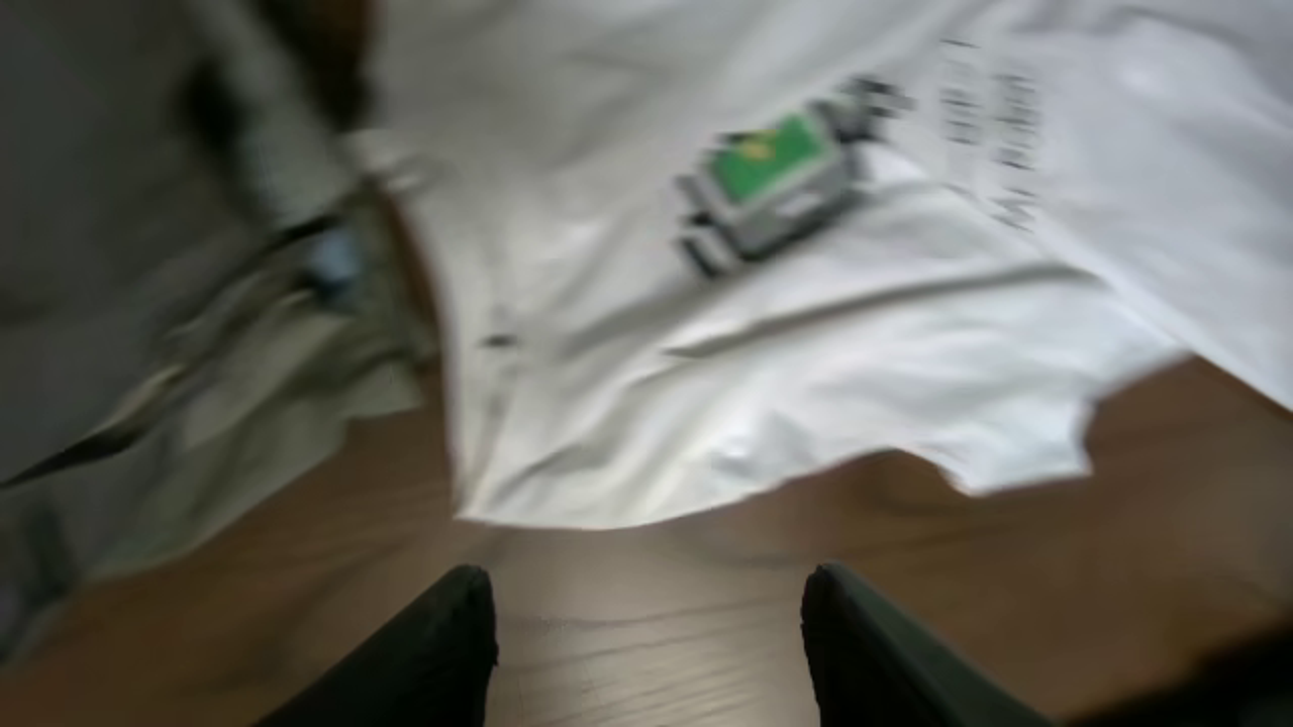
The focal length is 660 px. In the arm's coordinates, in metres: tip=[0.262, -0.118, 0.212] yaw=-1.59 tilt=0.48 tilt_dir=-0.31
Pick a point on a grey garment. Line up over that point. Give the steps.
Grey garment: at (128, 235)
Spot straight below the gripper: (579, 436)
Error right in the picture ≈ -0.140 m
Error up in the picture ≈ 0.071 m
Picture right, in the arm's axes = (cos(yaw), sin(yaw)) = (cos(-1.59), sin(-1.59)) = (-0.019, -1.000)
Picture up, in the arm's axes = (-sin(yaw), cos(yaw)) = (1.000, -0.019)
Move = error right × picture right + error up × picture up = -0.140 × (-0.019, -1.000) + 0.071 × (1.000, -0.019) = (0.074, 0.139) m
Goal = tip + move = (0.262, -0.118) + (0.074, 0.139) = (0.336, 0.021) m
Distance to move = √(0.074² + 0.139²) = 0.157 m
Lined up before moving (within 0.02 m)? 0.157 ≥ 0.02, so no
